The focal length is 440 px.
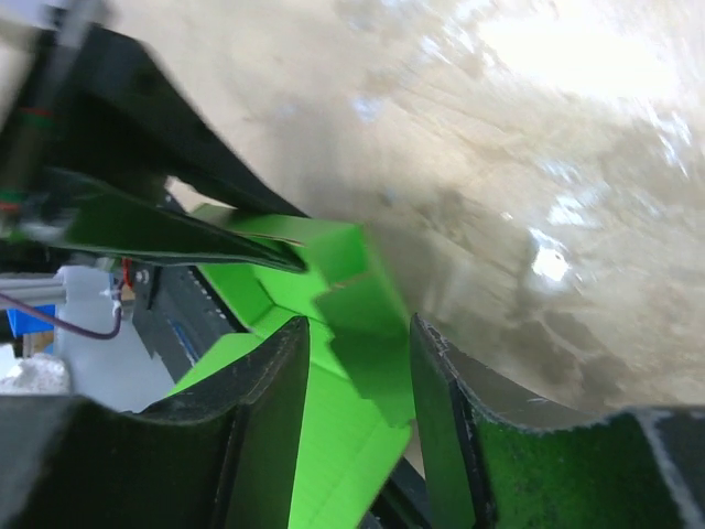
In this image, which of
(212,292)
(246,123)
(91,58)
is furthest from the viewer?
(212,292)

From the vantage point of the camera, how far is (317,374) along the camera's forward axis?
222 mm

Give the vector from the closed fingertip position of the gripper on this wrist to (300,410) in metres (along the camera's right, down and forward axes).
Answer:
(-0.016, 0.023, -0.023)

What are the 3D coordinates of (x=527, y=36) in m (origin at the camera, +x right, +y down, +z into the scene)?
(0.060, -0.085, 0.155)

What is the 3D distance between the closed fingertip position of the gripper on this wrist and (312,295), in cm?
9.0

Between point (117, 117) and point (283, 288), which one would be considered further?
point (283, 288)

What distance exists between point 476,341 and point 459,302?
0.02 m

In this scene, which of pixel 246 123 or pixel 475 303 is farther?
pixel 246 123

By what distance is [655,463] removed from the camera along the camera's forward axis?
31mm

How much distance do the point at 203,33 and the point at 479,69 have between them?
0.26 metres

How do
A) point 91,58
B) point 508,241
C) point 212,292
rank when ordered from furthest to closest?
point 212,292, point 508,241, point 91,58

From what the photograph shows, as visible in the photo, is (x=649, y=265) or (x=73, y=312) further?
(x=73, y=312)

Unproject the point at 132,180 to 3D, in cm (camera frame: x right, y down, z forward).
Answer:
(-9.0, -3.6, 17.0)

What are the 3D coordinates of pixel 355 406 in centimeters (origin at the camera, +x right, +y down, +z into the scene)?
(-0.3, 6.1, 19.7)

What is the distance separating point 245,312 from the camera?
267mm

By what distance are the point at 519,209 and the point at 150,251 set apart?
0.450 ft

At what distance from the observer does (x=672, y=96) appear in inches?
4.97

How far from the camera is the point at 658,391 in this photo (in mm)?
134

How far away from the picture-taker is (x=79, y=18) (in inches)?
5.10

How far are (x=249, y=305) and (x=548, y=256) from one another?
179mm

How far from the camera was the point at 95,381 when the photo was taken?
62.6 cm

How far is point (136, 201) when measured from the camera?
0.14m

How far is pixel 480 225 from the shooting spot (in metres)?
0.17

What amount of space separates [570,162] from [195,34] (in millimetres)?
318

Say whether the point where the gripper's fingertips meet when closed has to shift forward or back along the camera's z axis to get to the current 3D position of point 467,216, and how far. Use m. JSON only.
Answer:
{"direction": "forward", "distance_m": 0.029}

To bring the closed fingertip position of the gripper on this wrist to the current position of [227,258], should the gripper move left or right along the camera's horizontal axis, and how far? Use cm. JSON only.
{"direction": "left", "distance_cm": 5.9}

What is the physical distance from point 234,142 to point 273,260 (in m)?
0.15
